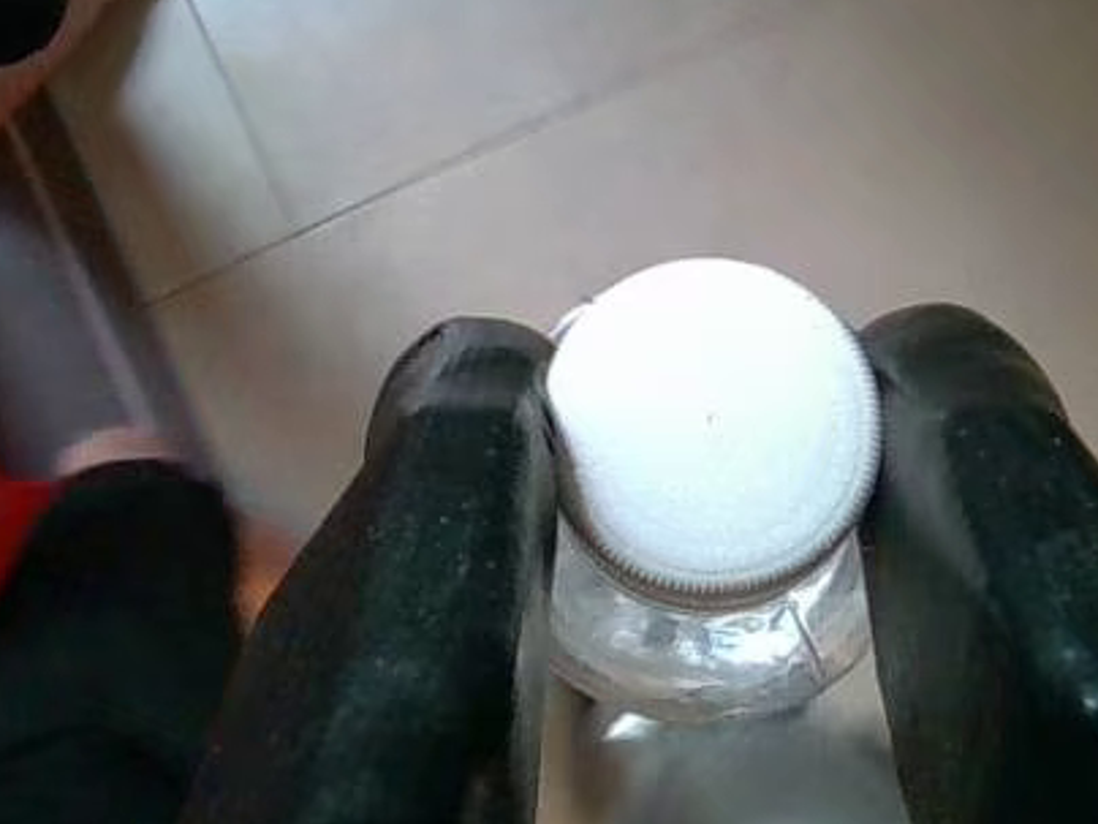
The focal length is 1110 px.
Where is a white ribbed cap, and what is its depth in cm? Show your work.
Location: (713, 403)
Endpoints: (691, 262), (741, 590)
Span in the image = sqrt((741 - 691)^2 + (590 - 262)^2) = 332 px
True span ≈ 2.7 cm
Distance from the camera = focal length * true span / span in the image = 1110 * 2.7 / 332 = 9.0 cm
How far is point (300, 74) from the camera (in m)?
0.676
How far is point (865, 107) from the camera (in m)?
0.726
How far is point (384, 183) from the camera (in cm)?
67.2
